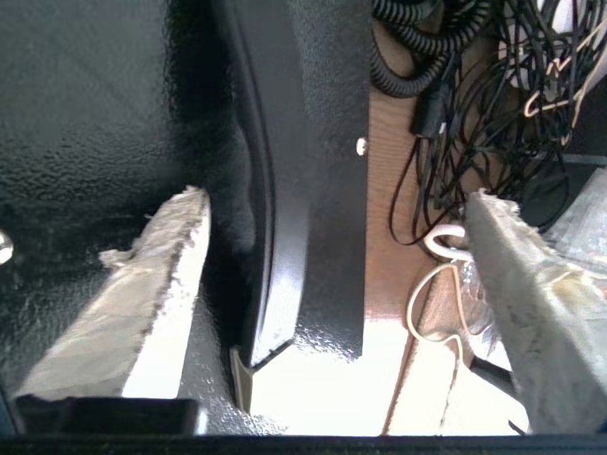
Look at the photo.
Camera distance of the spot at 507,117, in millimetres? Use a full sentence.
From the viewpoint of this photo, the spot at 507,117 is 562 mm away.

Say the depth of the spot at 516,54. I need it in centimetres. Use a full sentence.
The distance between the lens and the spot at 516,54 is 50.5 cm.

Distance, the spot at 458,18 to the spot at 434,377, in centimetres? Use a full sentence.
The segment joining the spot at 458,18 and the spot at 434,377 has a length of 52.5 cm.

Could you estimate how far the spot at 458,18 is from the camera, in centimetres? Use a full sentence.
The spot at 458,18 is at a depth of 42.2 cm.

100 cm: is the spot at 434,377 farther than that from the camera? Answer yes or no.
no

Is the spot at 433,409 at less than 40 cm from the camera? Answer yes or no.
no

